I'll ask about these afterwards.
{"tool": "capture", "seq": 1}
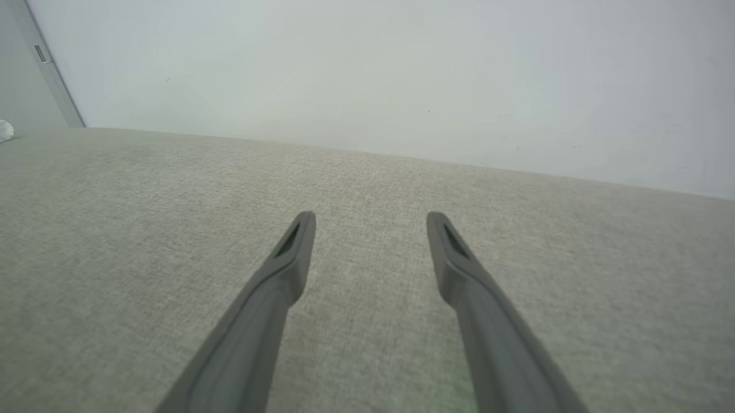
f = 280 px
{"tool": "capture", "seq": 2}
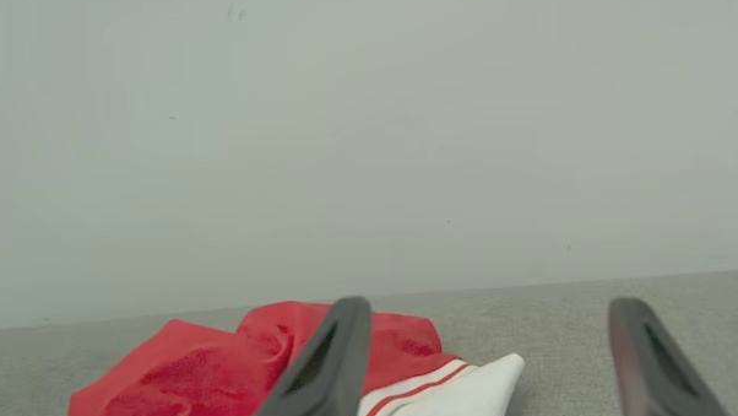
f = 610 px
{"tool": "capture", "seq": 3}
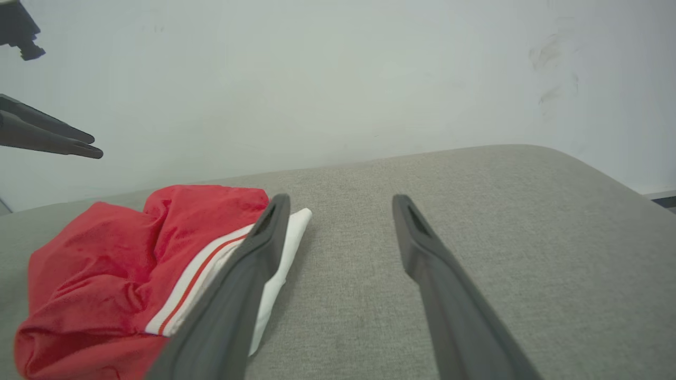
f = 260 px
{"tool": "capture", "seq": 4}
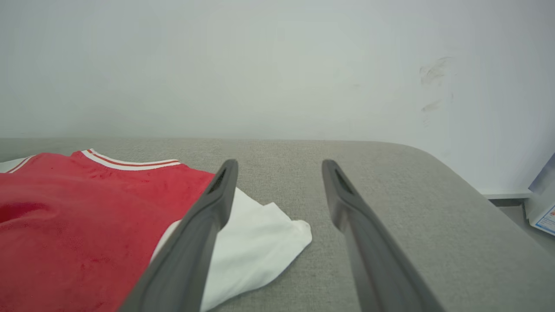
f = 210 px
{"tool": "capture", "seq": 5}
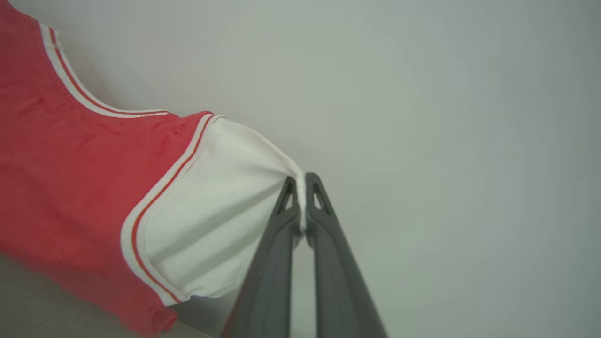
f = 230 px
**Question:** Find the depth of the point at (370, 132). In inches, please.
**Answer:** 9.9 inches.

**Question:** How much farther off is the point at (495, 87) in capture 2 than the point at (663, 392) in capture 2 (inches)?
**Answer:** 21.1 inches.

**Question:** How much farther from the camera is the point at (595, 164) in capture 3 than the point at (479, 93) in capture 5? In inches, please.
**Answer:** 14.5 inches.

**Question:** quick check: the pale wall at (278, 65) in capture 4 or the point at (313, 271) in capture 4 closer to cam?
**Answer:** The point at (313, 271) in capture 4.

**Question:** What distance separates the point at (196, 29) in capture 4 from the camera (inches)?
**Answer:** 17.5 inches.

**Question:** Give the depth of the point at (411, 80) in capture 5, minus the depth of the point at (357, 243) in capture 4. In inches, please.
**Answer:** 6.1 inches.

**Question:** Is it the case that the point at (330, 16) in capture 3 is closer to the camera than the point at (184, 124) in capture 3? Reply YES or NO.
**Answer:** YES.

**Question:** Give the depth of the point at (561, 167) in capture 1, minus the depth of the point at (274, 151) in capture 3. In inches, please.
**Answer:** -7.8 inches.

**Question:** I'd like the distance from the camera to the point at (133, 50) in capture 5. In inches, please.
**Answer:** 9.5 inches.

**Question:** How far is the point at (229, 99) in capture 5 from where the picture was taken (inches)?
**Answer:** 9.9 inches.

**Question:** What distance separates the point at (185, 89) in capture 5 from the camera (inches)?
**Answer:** 10.0 inches.

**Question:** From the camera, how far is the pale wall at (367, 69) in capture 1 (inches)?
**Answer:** 15.9 inches.

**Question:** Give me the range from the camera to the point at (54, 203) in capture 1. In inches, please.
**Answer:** 7.2 inches.

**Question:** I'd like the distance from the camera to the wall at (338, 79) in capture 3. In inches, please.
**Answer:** 20.0 inches.

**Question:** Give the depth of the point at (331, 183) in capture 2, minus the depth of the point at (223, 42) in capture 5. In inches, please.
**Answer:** 18.2 inches.

